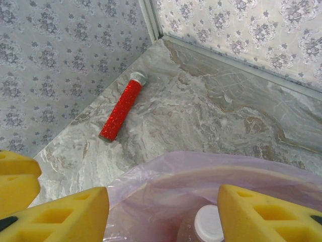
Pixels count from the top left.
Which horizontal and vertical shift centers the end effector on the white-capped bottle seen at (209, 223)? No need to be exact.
Right: 4 centimeters, down: 9 centimeters.
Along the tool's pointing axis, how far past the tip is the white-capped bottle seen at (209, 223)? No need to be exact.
5 centimeters.
